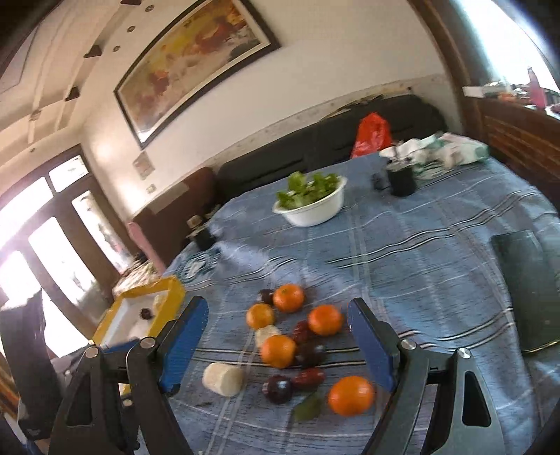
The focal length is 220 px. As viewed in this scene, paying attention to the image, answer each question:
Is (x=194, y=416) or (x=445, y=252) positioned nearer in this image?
(x=194, y=416)

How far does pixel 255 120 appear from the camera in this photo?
1623 millimetres

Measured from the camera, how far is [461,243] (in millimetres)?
202

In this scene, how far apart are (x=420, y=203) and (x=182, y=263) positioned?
58.1cm

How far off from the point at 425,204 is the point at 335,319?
25.4 cm

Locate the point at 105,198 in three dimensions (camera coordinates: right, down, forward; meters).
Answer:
(-2.759, -0.695, 2.597)

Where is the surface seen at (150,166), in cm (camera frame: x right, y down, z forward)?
(-153.4, -91.9, 217.2)

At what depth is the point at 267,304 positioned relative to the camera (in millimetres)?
285

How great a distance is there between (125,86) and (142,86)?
1.134ft

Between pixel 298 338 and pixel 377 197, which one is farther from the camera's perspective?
pixel 377 197

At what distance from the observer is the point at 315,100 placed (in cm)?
140.0

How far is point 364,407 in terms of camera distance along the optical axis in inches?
4.64

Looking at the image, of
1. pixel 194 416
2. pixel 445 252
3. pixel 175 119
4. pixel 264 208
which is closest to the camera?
pixel 194 416

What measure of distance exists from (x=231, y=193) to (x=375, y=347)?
72.60 inches

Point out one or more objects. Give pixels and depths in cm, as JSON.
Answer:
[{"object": "black cup", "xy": [402, 180], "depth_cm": 33.6}, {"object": "red bag", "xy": [371, 134], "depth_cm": 89.2}, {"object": "yellow-rimmed white tray", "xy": [138, 315], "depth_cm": 41.8}]

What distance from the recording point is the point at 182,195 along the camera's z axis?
160.5 cm

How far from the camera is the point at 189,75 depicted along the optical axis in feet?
4.689

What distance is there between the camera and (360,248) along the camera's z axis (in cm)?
30.1
